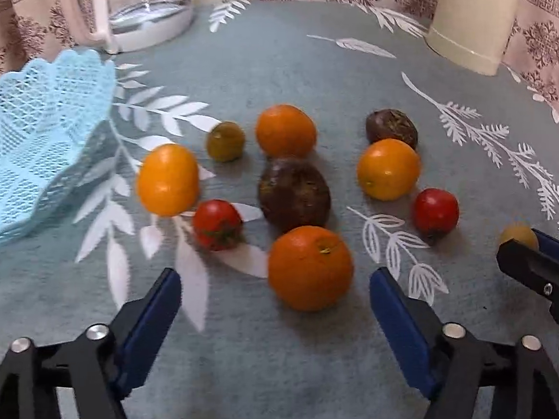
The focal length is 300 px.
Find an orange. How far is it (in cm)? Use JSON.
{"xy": [309, 261], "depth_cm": 12.0}
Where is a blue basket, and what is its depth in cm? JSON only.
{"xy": [21, 155], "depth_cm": 19.6}
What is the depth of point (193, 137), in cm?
21.3
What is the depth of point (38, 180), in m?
0.181
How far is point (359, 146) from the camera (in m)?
0.209
